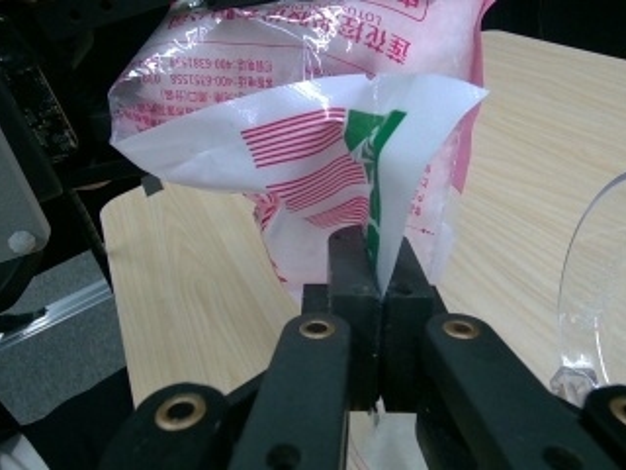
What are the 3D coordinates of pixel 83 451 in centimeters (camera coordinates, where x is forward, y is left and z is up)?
(35.3, 18.8, -17.7)

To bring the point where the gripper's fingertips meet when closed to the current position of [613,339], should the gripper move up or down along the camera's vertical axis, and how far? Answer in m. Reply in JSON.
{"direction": "down", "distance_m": 0.056}

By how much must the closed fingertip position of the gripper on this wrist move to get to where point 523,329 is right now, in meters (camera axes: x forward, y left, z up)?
(0.153, -0.121, -0.054)

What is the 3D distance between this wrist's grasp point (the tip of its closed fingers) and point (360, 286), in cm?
2.9

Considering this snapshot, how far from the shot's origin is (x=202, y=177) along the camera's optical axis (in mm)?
115

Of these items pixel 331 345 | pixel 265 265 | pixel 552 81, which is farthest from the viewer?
pixel 552 81

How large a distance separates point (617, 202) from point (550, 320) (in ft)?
0.559

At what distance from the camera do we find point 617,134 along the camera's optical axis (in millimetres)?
380

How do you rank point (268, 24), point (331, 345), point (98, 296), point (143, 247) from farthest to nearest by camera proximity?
point (98, 296) → point (143, 247) → point (268, 24) → point (331, 345)

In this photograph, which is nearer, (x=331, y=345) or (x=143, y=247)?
(x=331, y=345)

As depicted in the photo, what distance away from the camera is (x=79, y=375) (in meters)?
1.120

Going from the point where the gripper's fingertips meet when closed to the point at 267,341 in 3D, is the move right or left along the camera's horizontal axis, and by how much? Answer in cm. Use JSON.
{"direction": "left", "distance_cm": 4.6}

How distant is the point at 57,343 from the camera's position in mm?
1219

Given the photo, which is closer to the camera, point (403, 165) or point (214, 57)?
point (403, 165)

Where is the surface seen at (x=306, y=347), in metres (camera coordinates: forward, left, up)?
(0.069, 0.001, -0.018)

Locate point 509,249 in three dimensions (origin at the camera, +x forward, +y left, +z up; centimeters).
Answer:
(31.3, -14.8, -1.1)

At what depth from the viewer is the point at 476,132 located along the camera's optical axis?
1.425ft

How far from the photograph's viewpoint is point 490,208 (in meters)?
0.350

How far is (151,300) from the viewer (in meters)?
0.369

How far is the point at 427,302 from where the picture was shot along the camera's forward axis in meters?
0.079

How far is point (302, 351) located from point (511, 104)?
18.76 inches

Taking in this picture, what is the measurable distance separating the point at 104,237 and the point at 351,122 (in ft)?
1.402

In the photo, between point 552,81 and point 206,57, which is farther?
point 552,81

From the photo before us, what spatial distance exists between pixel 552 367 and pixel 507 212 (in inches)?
5.45

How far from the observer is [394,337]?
8.1cm

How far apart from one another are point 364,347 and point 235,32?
0.100m

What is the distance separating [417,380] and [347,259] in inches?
1.17
